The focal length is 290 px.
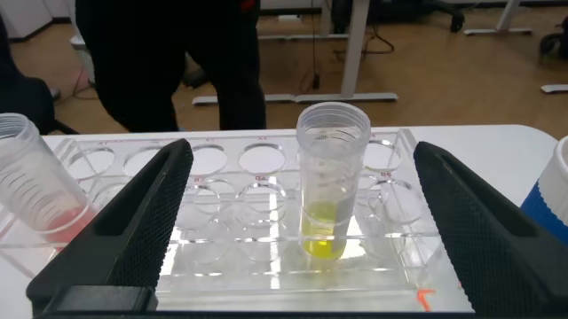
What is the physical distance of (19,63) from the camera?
2142 millimetres

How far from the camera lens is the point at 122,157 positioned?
190mm

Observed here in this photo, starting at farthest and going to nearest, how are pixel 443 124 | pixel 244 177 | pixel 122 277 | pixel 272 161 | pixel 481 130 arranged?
pixel 443 124 > pixel 481 130 > pixel 272 161 > pixel 244 177 > pixel 122 277

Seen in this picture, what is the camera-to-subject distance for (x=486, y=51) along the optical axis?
6.894 feet

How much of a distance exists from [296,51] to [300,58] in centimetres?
12.6

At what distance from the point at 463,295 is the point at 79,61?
2.68m

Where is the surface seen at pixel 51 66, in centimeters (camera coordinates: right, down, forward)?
(-167.1, -69.7, 207.4)

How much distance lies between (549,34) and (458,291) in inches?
113.52

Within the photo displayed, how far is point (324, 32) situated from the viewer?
7.626ft

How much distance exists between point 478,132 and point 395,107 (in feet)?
4.56

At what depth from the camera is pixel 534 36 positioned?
2.29m

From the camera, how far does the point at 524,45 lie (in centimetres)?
216.5

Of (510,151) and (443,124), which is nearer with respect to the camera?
(510,151)

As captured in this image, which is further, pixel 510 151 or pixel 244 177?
pixel 510 151

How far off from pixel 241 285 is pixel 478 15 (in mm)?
3423

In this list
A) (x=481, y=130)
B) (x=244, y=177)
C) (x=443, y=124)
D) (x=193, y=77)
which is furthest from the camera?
(x=193, y=77)

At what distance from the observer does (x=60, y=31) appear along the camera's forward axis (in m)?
2.61

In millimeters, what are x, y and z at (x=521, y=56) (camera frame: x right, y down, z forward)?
(1719, -762, 2042)

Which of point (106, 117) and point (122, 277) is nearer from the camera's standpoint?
point (122, 277)

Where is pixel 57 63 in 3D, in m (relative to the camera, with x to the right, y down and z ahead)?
(-1.670, -0.739, 2.122)

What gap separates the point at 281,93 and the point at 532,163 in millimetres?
1539

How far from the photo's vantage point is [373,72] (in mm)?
1899

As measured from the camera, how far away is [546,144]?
291 mm
